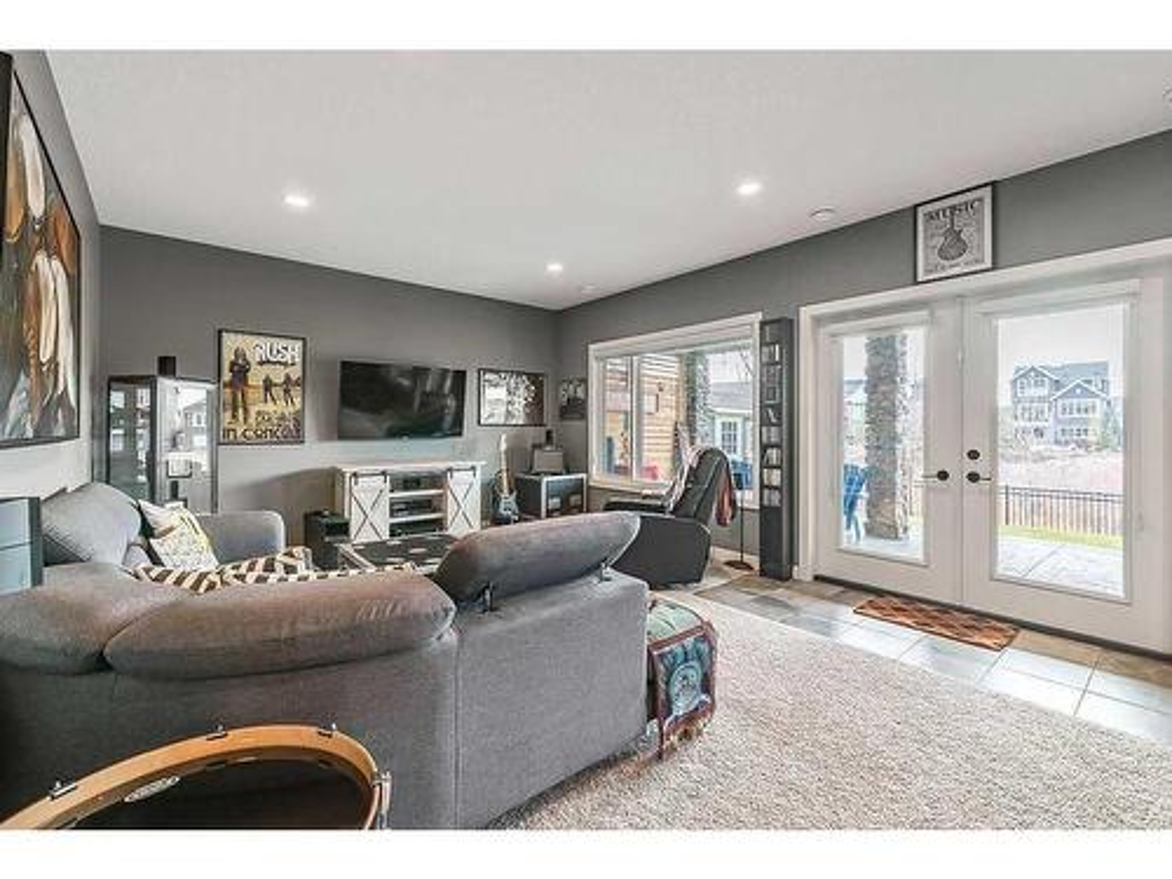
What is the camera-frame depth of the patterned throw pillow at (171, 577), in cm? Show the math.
Edges: (133, 576), (223, 580)
True size parallel to the image plane ≈ 25.6 cm
Size in pixels = √((223 − 133)² + (580 − 576)²) = 90 px
Focal length ≈ 530 px
Depth = focal length × true size ÷ size in pixels = 530 × 25.6 ÷ 90 = 150.8 cm
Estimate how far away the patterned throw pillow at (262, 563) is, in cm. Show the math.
Edges: (220, 566), (311, 560)
True size parallel to the image plane ≈ 34.1 cm
Size in pixels = √((311 − 220)² + (566 − 560)²) = 91 px
Depth = focal length × true size ÷ size in pixels = 530 × 34.1 ÷ 91 = 198.6 cm
